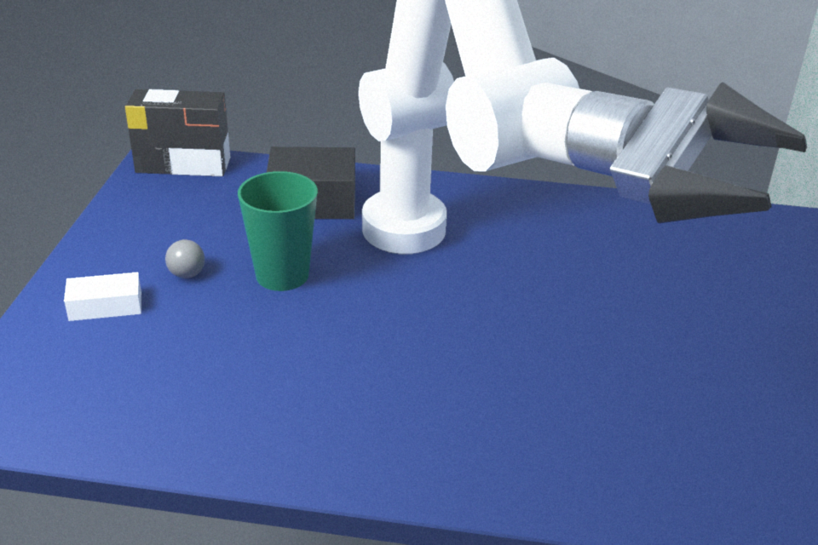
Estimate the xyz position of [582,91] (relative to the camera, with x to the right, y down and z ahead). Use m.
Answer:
(0.130, -0.136, 0.763)

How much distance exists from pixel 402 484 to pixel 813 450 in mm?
383

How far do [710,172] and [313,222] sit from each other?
2244 mm

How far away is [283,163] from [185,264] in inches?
7.93

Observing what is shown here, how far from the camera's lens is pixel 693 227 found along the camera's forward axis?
124.1 cm

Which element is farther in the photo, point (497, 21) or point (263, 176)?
point (263, 176)

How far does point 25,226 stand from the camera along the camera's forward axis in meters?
2.738

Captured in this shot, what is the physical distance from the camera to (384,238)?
3.831 feet

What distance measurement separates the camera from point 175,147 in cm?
128.8

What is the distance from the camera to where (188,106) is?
1260 millimetres

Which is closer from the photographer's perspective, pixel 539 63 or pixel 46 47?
pixel 539 63

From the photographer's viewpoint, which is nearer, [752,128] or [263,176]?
[752,128]

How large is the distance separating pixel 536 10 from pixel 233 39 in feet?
3.697

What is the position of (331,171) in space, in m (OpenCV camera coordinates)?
(-0.093, -0.121, 1.219)

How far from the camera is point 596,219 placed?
125.1cm

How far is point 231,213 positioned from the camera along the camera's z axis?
124.0 cm

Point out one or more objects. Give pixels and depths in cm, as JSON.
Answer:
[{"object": "cup", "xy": [279, 230], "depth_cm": 105.7}, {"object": "block", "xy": [103, 296], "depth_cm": 105.5}]

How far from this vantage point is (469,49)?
825 millimetres
